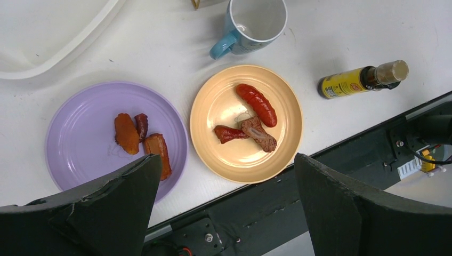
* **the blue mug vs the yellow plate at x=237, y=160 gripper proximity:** the yellow plate
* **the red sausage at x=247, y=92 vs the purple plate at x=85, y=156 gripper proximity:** the red sausage
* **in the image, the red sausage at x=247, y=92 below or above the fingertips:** above
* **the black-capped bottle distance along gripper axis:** 195 millimetres
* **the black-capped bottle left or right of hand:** right
